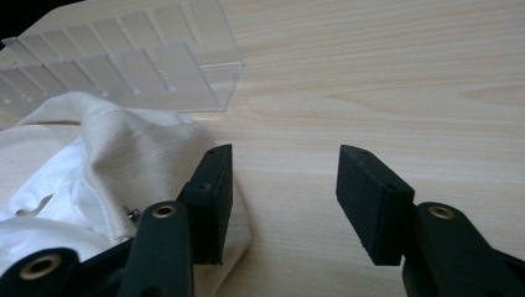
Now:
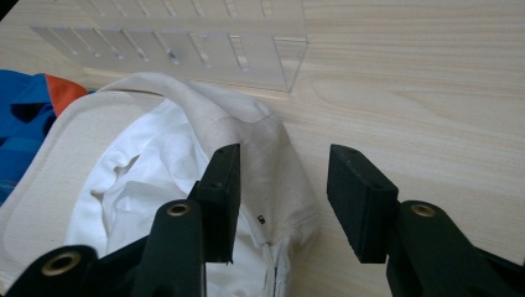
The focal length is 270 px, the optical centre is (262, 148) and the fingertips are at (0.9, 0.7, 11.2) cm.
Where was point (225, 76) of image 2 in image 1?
[156, 101]
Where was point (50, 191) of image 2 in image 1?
out of view
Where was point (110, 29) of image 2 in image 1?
[33, 65]
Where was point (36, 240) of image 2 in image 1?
out of view
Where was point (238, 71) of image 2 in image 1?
[166, 92]
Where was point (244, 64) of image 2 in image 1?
[168, 81]
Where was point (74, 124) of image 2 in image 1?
out of view
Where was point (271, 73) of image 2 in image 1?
[198, 89]
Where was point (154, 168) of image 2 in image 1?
[67, 207]
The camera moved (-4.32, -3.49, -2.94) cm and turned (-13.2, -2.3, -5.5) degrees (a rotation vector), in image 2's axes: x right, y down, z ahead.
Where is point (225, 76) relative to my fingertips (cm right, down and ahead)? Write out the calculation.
Same point in image 1: (156, 101)
Lens distortion: small
With the camera's turn undone = (156, 101) rotated by (13.2, 2.3, 5.5) degrees = (169, 24)
Disparity in x = 169 - 225 = -56 px
Pixels from centre = 169 - 262 = -93 px
Depth = (focal length × move right - pixels from centre × move ahead) / disparity = (270 × (-4.32) - (-93) × (-2.94)) / (-56) = (-1166.4 - 273.42) / (-56) = -1439.82 / (-56) = 25.7 cm
Right of the camera = (x - centre x) × depth / focal length = (225 - 262) × 25.7 / 270 = -3.5 cm
Down from the camera = (y - centre y) × depth / focal length = (76 - 148) × 25.7 / 270 = -6.9 cm
Offset = (right, down, depth) - fingertips = (-3.5, -6.9, 25.7) - (0.9, 0.7, 11.2) = (-4.4, -7.6, 14.5) cm
Would closing now pinch that exact spot? no
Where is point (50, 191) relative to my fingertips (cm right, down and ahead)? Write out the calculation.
Same point in image 1: out of view, so can't triangulate
Depth by eye ≈ 25.7 cm
Right of the camera ≈ -20.4 cm
Down from the camera ≈ 4.1 cm
Offset = (right, down, depth) - fingertips = (-20.4, 4.1, 25.7) - (0.9, 0.7, 11.2) = (-21.3, 3.4, 14.5) cm
Would closing now pinch that exact spot? no
